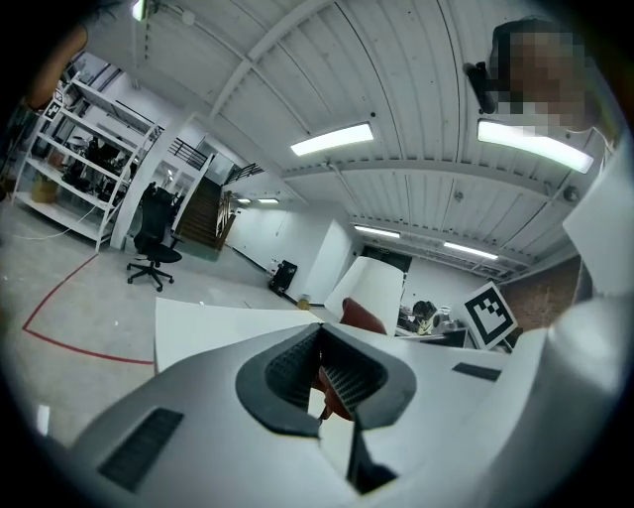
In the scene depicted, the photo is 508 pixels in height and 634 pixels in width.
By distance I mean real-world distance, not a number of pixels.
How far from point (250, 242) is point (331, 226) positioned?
3.189 m

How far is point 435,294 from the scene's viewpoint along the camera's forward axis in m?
3.509

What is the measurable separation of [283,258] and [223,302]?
222.2 cm

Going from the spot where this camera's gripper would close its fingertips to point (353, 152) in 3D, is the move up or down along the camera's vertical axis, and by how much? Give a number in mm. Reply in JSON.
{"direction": "up", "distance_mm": 1586}

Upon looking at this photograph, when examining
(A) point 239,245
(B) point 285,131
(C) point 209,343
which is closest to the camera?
(C) point 209,343

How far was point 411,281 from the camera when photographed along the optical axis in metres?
3.991

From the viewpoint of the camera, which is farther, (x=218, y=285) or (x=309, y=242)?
(x=309, y=242)

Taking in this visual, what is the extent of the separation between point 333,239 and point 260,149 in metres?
2.737

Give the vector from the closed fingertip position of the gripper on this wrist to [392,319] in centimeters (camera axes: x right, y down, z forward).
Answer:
(17.5, 11.3, 21.3)

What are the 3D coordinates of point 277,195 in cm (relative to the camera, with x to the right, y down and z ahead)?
(-131.6, -185.1, 472.4)

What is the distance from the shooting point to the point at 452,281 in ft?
10.940

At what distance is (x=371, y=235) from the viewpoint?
444.0cm

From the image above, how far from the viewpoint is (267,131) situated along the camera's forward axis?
2.144 metres

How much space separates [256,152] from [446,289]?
19.203 ft

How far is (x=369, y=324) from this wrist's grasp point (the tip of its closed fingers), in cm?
10.8

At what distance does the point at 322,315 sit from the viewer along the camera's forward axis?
139.83 inches

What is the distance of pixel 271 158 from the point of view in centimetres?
291.7

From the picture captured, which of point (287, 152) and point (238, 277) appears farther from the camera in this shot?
point (238, 277)

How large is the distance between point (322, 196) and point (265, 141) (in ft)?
6.234

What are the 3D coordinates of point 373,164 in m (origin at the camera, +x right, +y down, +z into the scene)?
(0.845, -1.309, 1.980)

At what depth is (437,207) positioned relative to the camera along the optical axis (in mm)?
2262

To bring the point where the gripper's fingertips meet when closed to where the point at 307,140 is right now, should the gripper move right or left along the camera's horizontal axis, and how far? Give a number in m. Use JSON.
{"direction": "left", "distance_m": 0.132}

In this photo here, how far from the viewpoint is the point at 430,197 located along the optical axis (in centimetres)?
214.8

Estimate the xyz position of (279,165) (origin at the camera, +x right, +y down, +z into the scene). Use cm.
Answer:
(-86.1, -198.0, 310.2)

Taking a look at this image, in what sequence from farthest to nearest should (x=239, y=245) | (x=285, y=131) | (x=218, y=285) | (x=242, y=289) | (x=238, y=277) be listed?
(x=239, y=245) > (x=238, y=277) > (x=242, y=289) > (x=218, y=285) > (x=285, y=131)

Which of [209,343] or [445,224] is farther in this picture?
[445,224]

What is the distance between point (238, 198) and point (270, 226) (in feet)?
6.213
